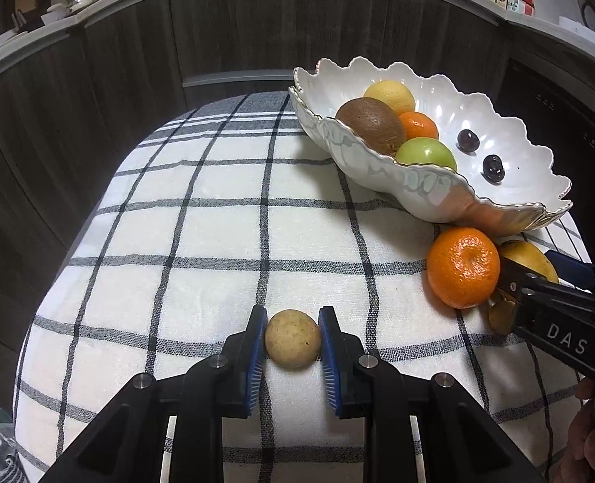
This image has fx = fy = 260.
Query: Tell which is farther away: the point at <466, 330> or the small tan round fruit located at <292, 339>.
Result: The point at <466, 330>
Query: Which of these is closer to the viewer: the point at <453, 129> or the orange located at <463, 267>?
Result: The orange located at <463, 267>
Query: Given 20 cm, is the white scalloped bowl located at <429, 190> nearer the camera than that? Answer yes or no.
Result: Yes
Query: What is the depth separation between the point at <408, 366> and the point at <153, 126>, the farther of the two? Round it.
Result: 63 cm
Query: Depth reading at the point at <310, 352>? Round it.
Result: 10 cm
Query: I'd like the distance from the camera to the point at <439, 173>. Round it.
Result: 10 cm
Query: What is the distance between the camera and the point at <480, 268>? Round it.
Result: 11 cm
